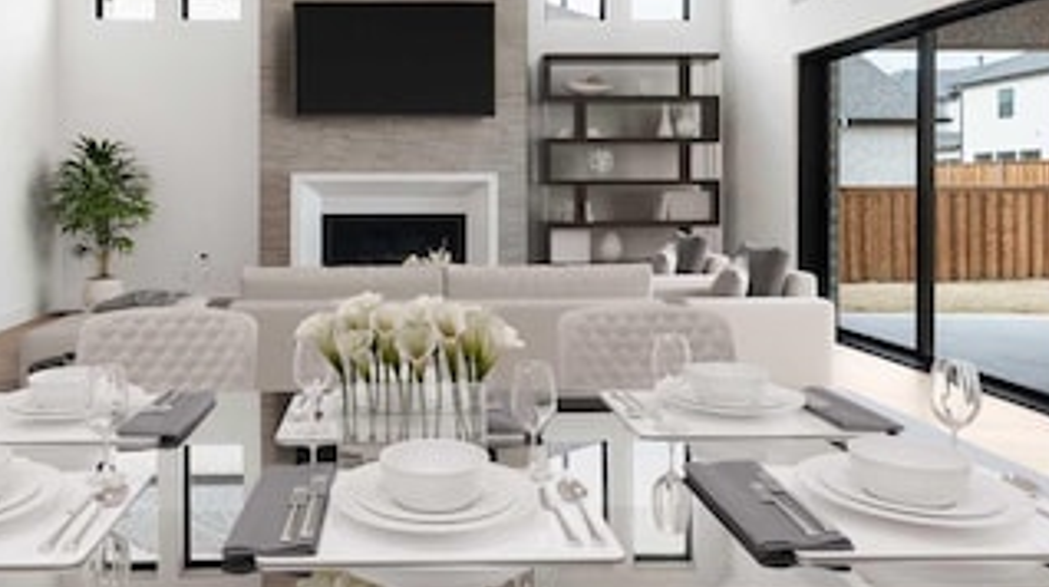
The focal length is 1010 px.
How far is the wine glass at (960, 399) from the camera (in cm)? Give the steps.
Edge pixels: (957, 359), (957, 440)
Actual size ≈ 11.4 cm
Size in pixels = 440 − 359 = 81 px
Distance = focal length × actual size ÷ size in pixels = 1010 × 11.4 ÷ 81 = 142.1 cm
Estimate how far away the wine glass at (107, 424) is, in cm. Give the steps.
Edge pixels: (107, 365), (111, 488)
Actual size ≈ 21.1 cm
Size in pixels = √((111 − 107)² + (488 − 365)²) = 123 px
Distance = focal length × actual size ÷ size in pixels = 1010 × 21.1 ÷ 123 = 173.3 cm
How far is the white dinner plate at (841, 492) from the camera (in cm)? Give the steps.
Edge pixels: (793, 479), (1035, 510)
Actual size ≈ 29.4 cm
Size in pixels = √((1035 − 793)² + (510 − 479)²) = 244 px
Distance = focal length × actual size ÷ size in pixels = 1010 × 29.4 ÷ 244 = 121.7 cm
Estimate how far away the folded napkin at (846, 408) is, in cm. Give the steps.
Edge pixels: (803, 390), (896, 432)
Actual size ≈ 17.5 cm
Size in pixels = √((896 − 803)² + (432 − 390)²) = 102 px
Distance = focal length × actual size ÷ size in pixels = 1010 × 17.5 ÷ 102 = 173.3 cm
